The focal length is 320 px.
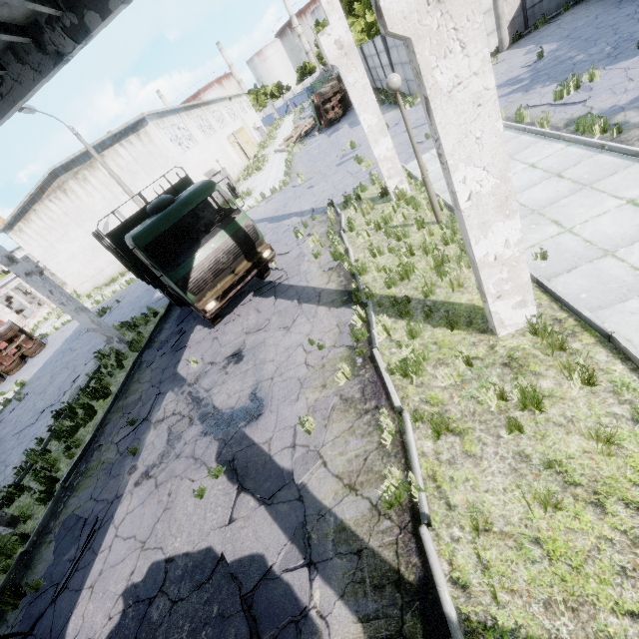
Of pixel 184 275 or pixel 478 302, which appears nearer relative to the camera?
pixel 478 302

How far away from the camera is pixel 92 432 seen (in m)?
9.60

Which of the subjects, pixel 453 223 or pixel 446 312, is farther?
pixel 453 223

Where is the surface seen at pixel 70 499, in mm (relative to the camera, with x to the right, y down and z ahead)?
(-6183, 4473, 7930)

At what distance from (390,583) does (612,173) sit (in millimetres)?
8169

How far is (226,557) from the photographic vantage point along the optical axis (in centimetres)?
464

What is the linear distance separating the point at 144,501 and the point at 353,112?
31923mm

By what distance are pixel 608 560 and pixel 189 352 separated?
404 inches

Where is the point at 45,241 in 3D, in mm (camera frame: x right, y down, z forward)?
(-23684, -6773, 27609)

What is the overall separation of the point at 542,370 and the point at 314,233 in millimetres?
8517

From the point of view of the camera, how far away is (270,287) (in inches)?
424

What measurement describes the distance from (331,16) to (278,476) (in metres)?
10.4

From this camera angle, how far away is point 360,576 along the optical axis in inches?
147

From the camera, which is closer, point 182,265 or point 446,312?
point 446,312

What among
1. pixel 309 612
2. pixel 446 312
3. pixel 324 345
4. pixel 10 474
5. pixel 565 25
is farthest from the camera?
pixel 565 25

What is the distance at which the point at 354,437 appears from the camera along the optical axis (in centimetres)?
507

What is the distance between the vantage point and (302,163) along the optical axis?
2392 centimetres

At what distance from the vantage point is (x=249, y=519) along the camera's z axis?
496 centimetres

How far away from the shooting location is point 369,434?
16.3 ft

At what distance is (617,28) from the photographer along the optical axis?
11375 mm

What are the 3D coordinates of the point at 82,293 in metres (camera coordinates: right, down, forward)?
(-22.86, -2.55, 30.80)

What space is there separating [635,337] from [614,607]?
292 cm

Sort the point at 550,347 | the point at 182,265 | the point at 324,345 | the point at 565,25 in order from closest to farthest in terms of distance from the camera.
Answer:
1. the point at 550,347
2. the point at 324,345
3. the point at 182,265
4. the point at 565,25
